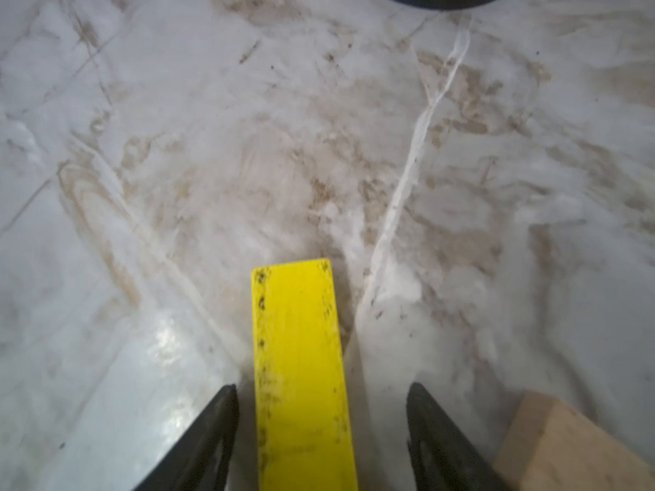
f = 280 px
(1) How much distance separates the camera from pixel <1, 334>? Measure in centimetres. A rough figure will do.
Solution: Roughly 10 cm
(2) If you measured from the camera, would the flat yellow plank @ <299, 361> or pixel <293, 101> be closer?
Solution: The flat yellow plank @ <299, 361>
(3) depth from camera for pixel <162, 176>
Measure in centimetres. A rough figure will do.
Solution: Roughly 12 cm
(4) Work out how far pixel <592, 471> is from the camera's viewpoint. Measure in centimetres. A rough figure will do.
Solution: Roughly 8 cm
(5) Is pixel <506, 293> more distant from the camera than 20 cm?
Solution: No
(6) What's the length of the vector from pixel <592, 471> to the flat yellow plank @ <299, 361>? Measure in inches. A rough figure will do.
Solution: Roughly 4 in
